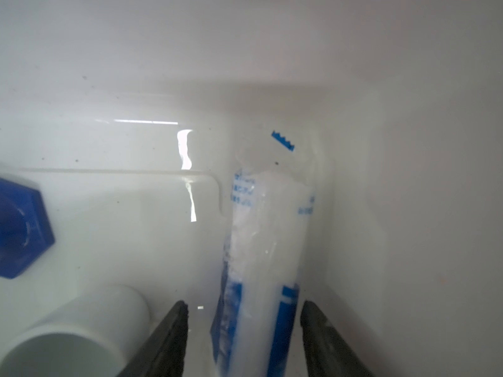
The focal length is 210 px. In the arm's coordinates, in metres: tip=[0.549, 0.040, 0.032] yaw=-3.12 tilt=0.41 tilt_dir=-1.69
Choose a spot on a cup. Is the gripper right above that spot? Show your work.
Cup: pixel (79, 325)
Spot straight below the gripper: (237, 290)
Offset right in the image ≈ -0.054 m
Offset up in the image ≈ 0.010 m, ignoring height (the point only appears below the landing spot because of the viewpoint)
Image right, in the arm's axes = (cos(yaw), sin(yaw)) = (cos(-3.12), sin(-3.12)) = (-1.000, -0.022)
Image up, in the arm's axes = (-sin(yaw), cos(yaw)) = (0.022, -1.000)
Move = offset right × image right + offset up × image up = -0.054 × (-1.000, -0.022) + 0.010 × (0.022, -1.000) = (0.054, -0.009) m
Target = tip + move = (0.549, 0.040) + (0.054, -0.009) = (0.603, 0.031) m
Distance to move = √(0.054² + (-0.009)²) = 0.055 m
Lined up (within 0.02 m)? 0.055 ≥ 0.02, so no
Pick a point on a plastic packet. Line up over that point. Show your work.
Plastic packet: pixel (261, 234)
Spot straight below the gripper: (237, 290)
Offset right in the image ≈ 0.007 m
Offset up in the image ≈ 0.038 m
Image right, in the arm's axes = (cos(yaw), sin(yaw)) = (cos(-3.12), sin(-3.12)) = (-1.000, -0.022)
Image up, in the arm's axes = (-sin(yaw), cos(yaw)) = (0.022, -1.000)
Move = offset right × image right + offset up × image up = 0.007 × (-1.000, -0.022) + 0.038 × (0.022, -1.000) = (-0.006, -0.038) m
Target = tip + move = (0.549, 0.040) + (-0.006, -0.038) = (0.543, 0.002) m
Distance to move = √((-0.006)² + (-0.038)²) = 0.038 m
Lined up already (within 0.02 m)? 0.038 ≥ 0.02, so no
